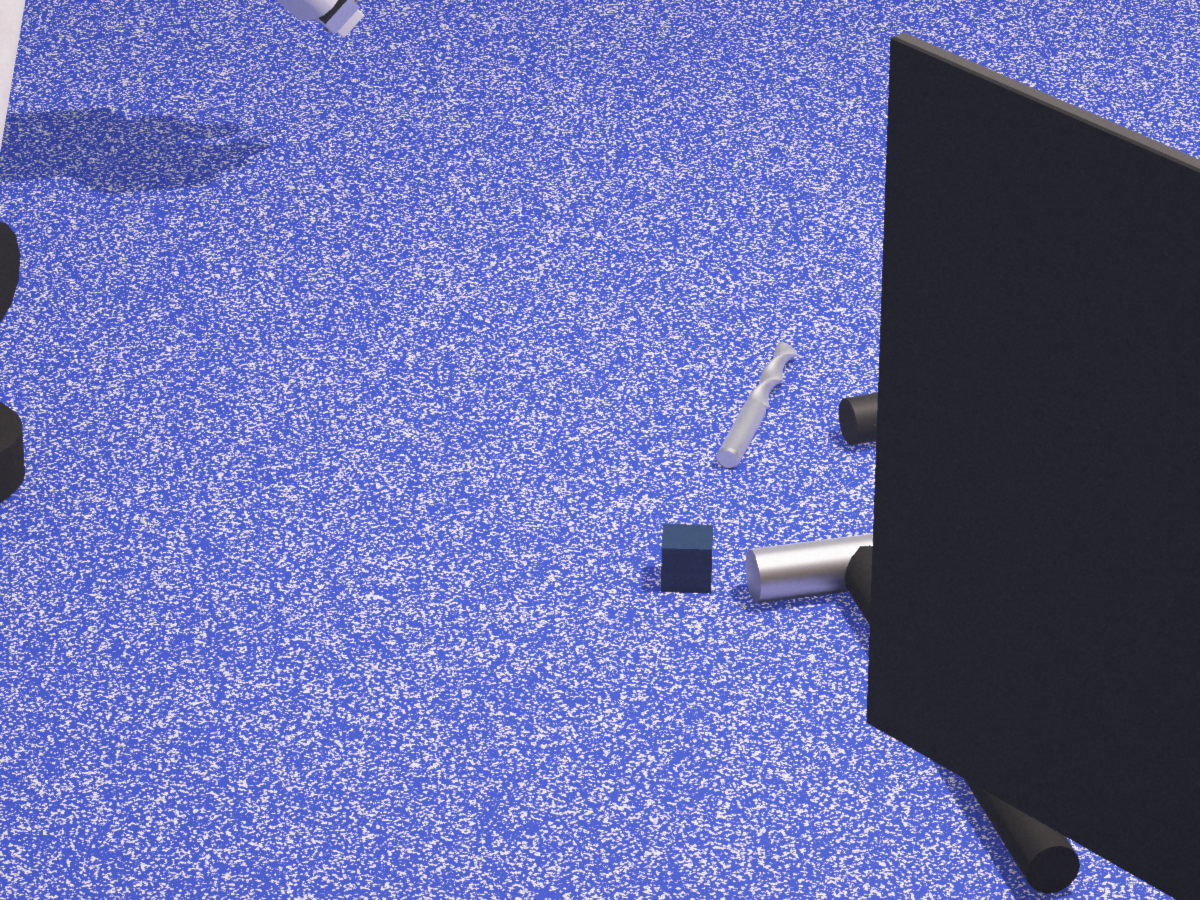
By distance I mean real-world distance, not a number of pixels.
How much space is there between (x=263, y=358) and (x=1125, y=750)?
2.472 ft

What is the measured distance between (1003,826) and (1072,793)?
153 millimetres

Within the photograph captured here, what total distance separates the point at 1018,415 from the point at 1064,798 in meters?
0.169

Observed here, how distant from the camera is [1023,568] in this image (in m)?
1.967

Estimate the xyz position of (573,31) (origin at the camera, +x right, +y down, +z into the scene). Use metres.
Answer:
(-0.016, -0.258, 2.962)

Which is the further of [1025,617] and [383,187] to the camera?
[383,187]

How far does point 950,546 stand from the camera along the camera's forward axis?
78.67 inches

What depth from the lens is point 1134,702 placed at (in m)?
1.940

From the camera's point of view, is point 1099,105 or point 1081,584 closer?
point 1081,584

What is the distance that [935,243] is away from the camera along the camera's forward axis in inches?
76.57

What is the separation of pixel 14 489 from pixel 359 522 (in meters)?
0.177

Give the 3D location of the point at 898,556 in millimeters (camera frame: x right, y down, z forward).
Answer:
(126, 45, 2026)

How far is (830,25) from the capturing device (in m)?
2.972

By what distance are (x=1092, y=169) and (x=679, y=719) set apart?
18.87 inches

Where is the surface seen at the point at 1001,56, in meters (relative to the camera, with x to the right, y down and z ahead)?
(0.245, -0.240, 2.931)

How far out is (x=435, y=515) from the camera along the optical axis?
242.1 centimetres

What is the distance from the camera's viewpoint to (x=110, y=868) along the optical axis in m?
2.135

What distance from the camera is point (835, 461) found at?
2.473m

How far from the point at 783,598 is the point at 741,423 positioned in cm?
16.7

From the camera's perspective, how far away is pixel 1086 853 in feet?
7.051

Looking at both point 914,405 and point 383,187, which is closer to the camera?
point 914,405
